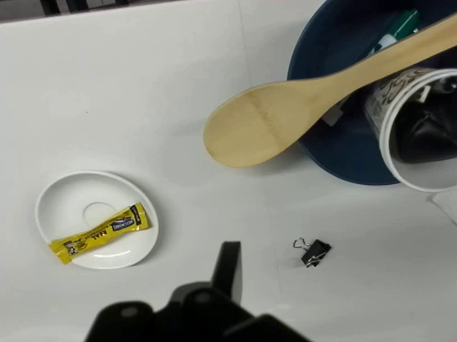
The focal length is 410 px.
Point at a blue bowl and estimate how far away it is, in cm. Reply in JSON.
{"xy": [349, 23], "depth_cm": 36.8}
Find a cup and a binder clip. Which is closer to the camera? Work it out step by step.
Cup: pixel (442, 175), depth ≈ 32.2 cm
Binder clip: pixel (317, 249), depth ≈ 48.4 cm
Comparison: 32.2 < 48.4
Closer: cup
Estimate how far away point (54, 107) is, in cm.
38.3
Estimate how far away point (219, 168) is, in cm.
42.7
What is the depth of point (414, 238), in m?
0.495
